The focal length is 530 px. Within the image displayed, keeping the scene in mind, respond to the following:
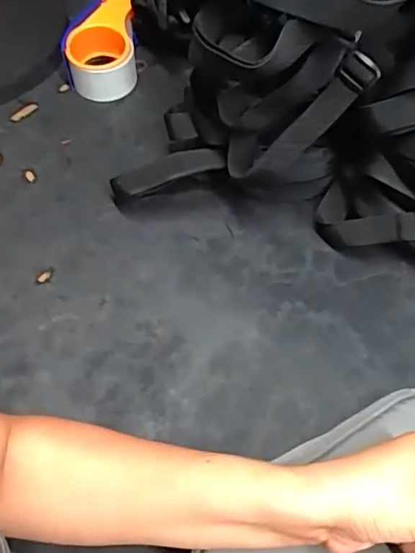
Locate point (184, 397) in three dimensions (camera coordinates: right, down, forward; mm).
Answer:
(-21, 107, 466)

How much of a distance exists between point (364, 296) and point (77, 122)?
16.05 inches

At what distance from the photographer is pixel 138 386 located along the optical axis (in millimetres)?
469

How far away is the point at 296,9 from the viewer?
1.351ft

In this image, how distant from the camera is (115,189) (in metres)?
0.572

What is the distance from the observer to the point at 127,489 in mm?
311

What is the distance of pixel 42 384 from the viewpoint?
47.7cm

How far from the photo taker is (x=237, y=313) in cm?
51.0

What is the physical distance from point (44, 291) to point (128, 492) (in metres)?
0.271

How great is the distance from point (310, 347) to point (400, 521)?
0.223 meters

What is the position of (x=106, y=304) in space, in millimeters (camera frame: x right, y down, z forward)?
(-98, 28, 517)

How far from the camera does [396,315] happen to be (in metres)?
0.507

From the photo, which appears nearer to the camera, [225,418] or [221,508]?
[221,508]

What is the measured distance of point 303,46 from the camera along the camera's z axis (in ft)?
1.413

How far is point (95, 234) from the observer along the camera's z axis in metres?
0.571

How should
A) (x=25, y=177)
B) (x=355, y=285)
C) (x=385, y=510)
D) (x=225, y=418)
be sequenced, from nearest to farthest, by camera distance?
(x=385, y=510) < (x=225, y=418) < (x=355, y=285) < (x=25, y=177)

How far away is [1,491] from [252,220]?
1.210 feet

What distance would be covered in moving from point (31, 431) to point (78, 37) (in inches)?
20.74

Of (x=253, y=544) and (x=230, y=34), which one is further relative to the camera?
(x=230, y=34)

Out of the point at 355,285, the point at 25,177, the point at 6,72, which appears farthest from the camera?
the point at 6,72

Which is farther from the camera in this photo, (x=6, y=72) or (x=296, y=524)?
(x=6, y=72)

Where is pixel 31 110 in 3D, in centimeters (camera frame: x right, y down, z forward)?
(-21.9, -20.6, 67.0)
